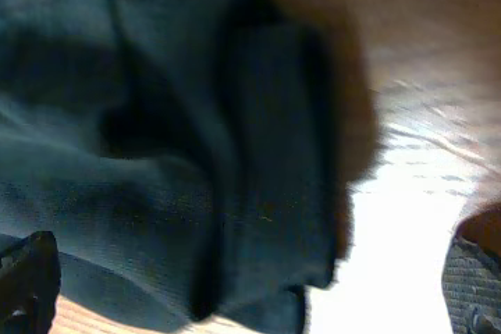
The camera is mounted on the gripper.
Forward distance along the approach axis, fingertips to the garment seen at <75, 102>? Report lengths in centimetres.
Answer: The fingertips would come level with the garment seen at <75, 102> after a forward move of 3.9 cm.
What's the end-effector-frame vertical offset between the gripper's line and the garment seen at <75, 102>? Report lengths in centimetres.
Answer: From the hand camera's perspective, the garment seen at <75, 102> is offset from the gripper centerline by 2.1 cm up.
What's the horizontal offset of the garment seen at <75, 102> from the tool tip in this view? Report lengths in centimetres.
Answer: With respect to the gripper tips, the lateral displacement of the garment seen at <75, 102> is 4.8 cm to the left.
